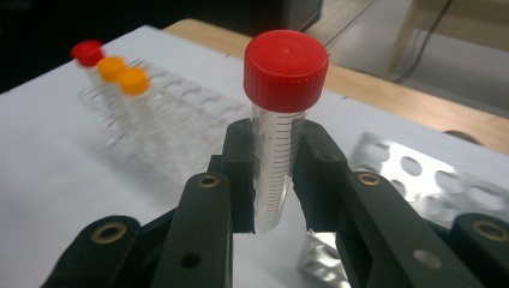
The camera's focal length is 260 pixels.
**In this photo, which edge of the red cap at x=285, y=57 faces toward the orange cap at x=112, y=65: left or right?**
Left.

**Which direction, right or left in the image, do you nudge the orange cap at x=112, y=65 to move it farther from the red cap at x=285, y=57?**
Left.

